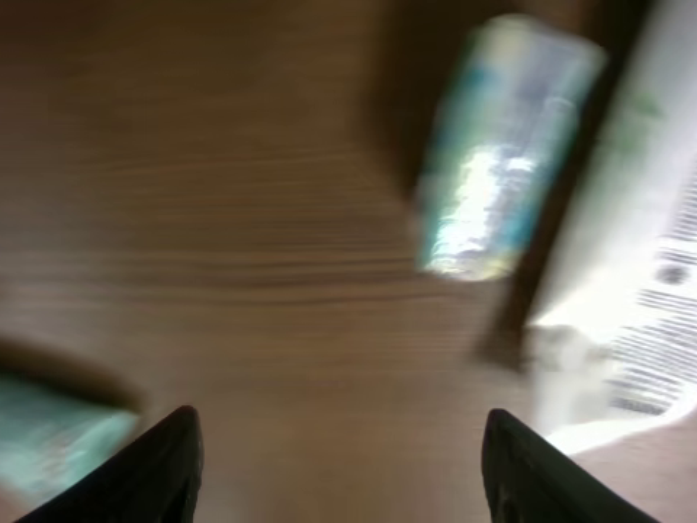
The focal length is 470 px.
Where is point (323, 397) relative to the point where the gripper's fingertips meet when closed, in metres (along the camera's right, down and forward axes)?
(-0.012, 0.037, 0.153)

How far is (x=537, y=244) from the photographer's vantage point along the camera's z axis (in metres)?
0.20

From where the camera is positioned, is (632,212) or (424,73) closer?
(632,212)

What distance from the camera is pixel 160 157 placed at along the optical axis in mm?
205

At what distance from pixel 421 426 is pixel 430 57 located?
0.18 m

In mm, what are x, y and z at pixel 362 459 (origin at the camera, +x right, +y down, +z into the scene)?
(8, 110, 262)

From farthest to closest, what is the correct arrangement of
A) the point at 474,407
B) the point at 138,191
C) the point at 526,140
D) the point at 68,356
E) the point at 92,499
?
the point at 68,356 > the point at 474,407 > the point at 138,191 > the point at 526,140 > the point at 92,499

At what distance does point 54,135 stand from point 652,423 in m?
0.28

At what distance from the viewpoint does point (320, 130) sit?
0.19 metres

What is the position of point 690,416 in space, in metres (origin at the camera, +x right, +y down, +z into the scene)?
(0.161, 0.073, 0.223)

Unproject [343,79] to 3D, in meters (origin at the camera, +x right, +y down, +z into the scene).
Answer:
(-0.002, -0.071, 0.183)

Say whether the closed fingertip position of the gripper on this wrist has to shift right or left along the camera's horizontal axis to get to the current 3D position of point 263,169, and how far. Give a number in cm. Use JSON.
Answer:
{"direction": "left", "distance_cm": 3.5}

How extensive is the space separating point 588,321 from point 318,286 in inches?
4.49

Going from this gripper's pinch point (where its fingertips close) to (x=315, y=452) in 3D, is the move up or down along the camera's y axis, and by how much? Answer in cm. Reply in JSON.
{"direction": "down", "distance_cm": 7.3}

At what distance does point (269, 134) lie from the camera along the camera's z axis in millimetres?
195

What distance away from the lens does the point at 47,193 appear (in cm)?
22.0

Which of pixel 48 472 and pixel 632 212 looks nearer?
pixel 632 212

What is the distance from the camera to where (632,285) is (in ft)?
0.55

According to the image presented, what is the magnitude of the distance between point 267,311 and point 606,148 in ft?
0.52

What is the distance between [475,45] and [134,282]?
7.42 inches

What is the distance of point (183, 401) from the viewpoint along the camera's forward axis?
263mm

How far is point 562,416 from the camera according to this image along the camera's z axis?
7.75 inches

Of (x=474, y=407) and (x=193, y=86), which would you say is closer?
(x=193, y=86)

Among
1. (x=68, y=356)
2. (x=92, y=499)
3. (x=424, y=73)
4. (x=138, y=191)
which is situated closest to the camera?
(x=92, y=499)

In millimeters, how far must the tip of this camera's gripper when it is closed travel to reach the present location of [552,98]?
124

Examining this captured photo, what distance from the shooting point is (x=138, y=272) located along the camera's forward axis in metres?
0.23

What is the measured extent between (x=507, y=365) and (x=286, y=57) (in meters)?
0.17
